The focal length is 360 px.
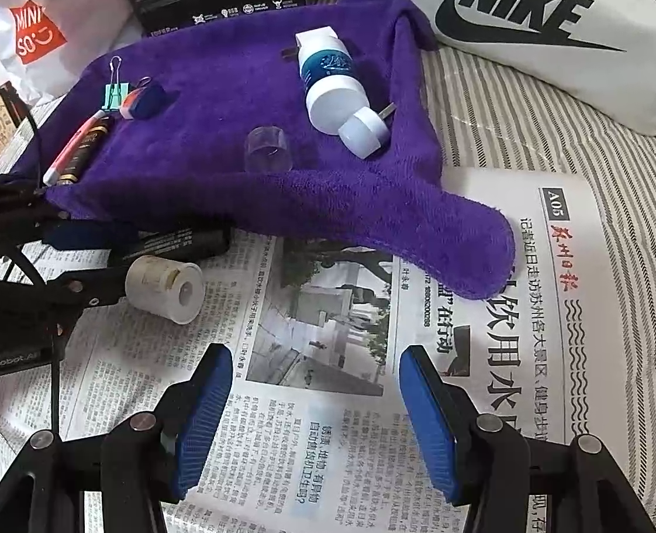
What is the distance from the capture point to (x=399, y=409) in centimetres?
13.6

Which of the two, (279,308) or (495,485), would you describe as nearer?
(495,485)

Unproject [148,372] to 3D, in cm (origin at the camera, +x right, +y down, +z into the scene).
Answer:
(-8.9, 5.4, 15.8)

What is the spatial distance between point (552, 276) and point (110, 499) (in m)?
0.183

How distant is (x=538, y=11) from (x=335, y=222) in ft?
0.671

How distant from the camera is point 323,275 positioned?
171 millimetres

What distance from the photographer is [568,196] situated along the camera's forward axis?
16.0cm

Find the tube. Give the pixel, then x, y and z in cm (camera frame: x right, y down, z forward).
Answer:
(186, 243), at (-7.5, -1.2, 17.9)

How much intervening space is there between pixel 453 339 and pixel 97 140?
1.002 feet

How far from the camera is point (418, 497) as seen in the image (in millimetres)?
114

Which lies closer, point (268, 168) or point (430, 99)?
point (268, 168)

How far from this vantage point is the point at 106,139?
0.255 meters

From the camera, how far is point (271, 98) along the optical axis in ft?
0.774

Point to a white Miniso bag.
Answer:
[34,26]

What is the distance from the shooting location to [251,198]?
0.532ft

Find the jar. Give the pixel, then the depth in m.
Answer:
(166, 289), 0.148 m

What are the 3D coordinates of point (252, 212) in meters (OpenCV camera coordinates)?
(-0.036, -0.026, 0.170)

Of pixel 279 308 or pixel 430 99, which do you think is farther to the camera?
pixel 430 99

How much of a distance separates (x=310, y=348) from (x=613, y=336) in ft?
0.479

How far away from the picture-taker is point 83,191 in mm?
178
